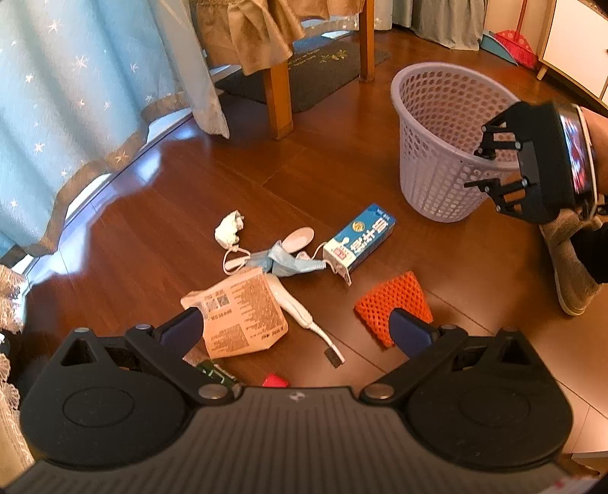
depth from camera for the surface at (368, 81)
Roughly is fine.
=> about 745 mm
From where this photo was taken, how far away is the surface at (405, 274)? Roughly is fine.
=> about 387 mm
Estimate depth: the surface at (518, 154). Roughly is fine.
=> about 217 mm
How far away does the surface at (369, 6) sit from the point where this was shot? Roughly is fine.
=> about 524 mm
